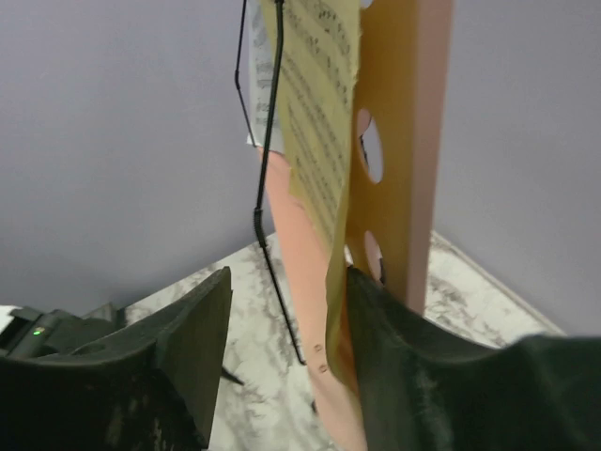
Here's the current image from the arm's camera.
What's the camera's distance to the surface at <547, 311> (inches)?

It's roughly 24.9 in from the lens.

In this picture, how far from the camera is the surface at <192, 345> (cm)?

It's 9.3 cm away.

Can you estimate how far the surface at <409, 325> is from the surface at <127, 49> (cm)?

Close to 73.9 cm.

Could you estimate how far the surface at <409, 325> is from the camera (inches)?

It's 3.4 in away.

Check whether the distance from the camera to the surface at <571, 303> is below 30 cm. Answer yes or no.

No

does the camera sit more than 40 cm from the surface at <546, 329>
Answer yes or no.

Yes

